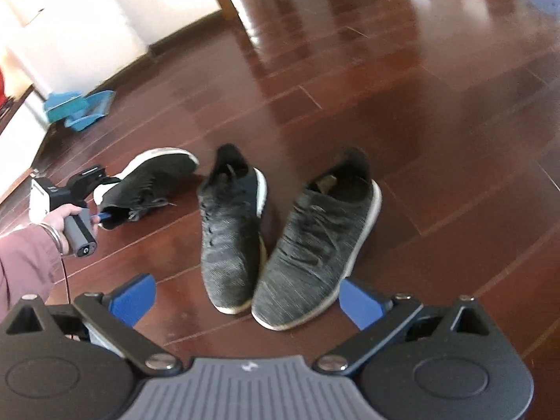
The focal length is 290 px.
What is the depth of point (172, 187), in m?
0.607
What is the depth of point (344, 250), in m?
0.345
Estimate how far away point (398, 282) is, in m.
0.343
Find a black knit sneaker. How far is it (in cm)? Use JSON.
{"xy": [333, 216], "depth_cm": 33.5}
